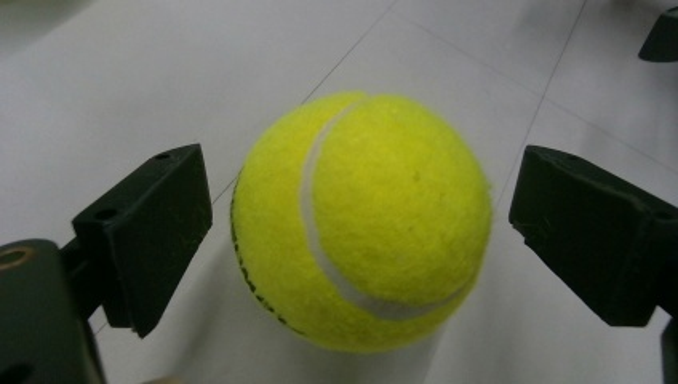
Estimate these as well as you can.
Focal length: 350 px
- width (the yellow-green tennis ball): 57 mm
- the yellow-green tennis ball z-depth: 63 mm
